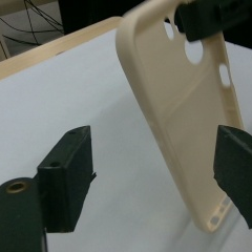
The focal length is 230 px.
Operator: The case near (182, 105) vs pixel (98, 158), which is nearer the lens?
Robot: The case near (182, 105).
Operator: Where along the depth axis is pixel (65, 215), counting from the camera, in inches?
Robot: About 2.9 inches.
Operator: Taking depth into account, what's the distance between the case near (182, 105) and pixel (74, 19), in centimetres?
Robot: About 152.2 centimetres.
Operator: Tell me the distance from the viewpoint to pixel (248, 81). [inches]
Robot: About 15.0 inches.
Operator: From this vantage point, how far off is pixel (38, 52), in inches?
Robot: About 19.6 inches.
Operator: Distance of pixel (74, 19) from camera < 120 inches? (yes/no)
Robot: Yes.
